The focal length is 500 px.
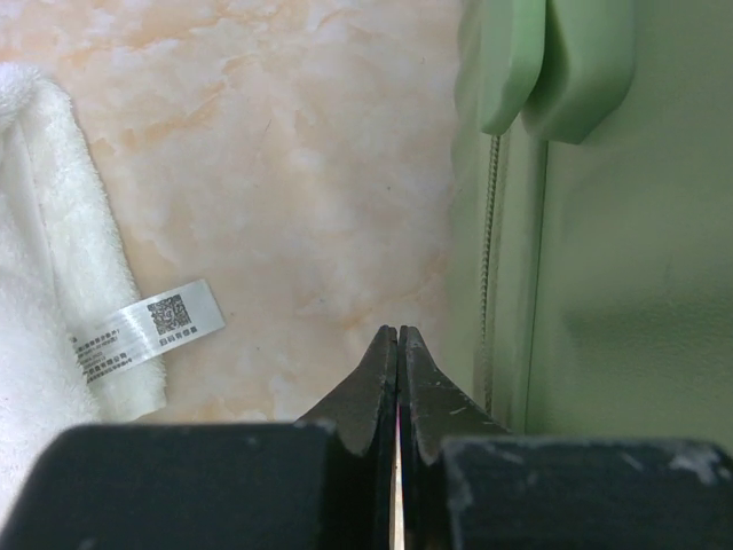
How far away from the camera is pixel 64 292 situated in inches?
8.72

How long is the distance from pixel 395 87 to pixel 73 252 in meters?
0.17

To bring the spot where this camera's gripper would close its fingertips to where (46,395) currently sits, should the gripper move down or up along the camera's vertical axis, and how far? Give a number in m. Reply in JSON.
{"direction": "down", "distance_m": 0.026}

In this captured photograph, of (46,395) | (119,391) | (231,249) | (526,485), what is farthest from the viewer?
(231,249)

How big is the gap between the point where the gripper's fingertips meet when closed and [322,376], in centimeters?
9.8

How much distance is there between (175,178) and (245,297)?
6.9cm

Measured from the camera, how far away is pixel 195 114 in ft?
0.83

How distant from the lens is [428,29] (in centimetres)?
27.1

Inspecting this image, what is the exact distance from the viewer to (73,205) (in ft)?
0.75

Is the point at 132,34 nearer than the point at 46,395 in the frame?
No

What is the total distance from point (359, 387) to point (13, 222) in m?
0.18

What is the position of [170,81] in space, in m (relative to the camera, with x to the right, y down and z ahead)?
(-0.099, -0.098, 0.256)

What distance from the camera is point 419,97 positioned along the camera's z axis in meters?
0.26

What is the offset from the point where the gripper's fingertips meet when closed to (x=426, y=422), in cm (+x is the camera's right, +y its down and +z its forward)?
(0.0, 0.4, -7.0)

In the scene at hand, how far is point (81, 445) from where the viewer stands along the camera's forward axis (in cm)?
3.5

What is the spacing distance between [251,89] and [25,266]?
0.430 feet

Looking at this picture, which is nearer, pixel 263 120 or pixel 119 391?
pixel 119 391

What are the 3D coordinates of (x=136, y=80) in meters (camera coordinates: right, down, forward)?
(-0.115, -0.098, 0.255)

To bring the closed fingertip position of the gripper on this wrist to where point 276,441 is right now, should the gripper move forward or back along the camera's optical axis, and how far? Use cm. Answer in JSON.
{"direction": "back", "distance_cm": 11.5}

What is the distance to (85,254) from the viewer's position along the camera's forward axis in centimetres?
22.5

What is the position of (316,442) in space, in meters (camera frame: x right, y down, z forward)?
(-0.003, 0.011, 0.034)

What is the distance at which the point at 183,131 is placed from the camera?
252mm

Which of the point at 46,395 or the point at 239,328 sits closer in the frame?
the point at 46,395

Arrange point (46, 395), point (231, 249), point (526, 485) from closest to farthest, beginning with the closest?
1. point (526, 485)
2. point (46, 395)
3. point (231, 249)

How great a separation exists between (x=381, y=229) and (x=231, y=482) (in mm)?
223

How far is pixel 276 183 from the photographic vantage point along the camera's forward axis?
0.825ft

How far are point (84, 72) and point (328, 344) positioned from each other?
0.596ft
